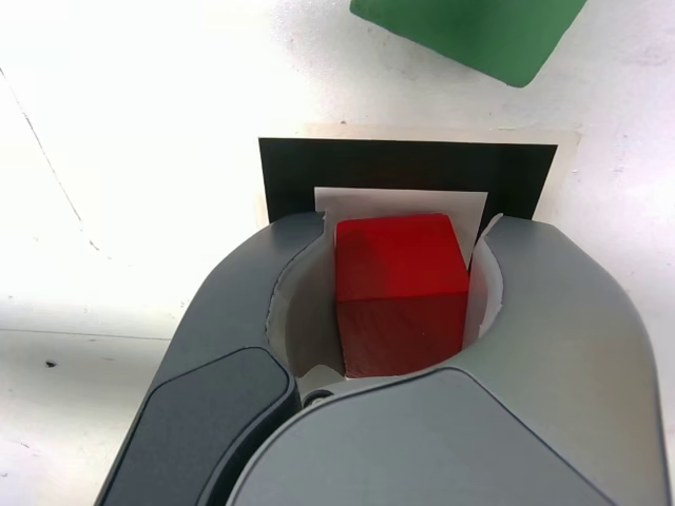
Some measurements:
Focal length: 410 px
Q1. For this image, determine the depth of the red cube at (400, 293). Use centimetres.
A1. 11.9

Q2. how far apart the red cube at (400, 293) and the green cube at (475, 34)
Use centimetres.
A2. 6.8

Q3. For this image, is the green cube at (475, 34) less than 4 centimetres away from the camera?
A3. no

Q4. Check: pixel (353, 286) nearer than 20 centimetres to camera?
A4. yes

Q5. Which is farther from the spot the photo was taken from, pixel (121, 395) or the square at (406, 168)?
A5. pixel (121, 395)

